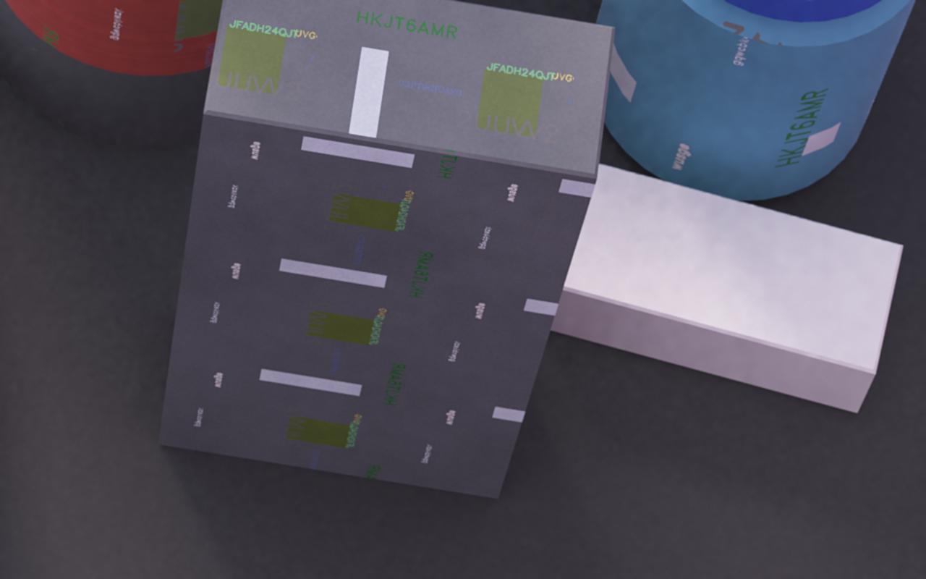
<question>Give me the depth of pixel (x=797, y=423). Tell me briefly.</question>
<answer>Looks like 116.4 centimetres.</answer>
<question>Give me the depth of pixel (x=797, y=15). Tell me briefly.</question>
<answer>Looks like 110.5 centimetres.</answer>
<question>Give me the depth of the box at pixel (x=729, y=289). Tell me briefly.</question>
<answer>Looks like 115.2 centimetres.</answer>
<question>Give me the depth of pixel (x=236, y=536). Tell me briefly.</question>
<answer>Looks like 112.8 centimetres.</answer>
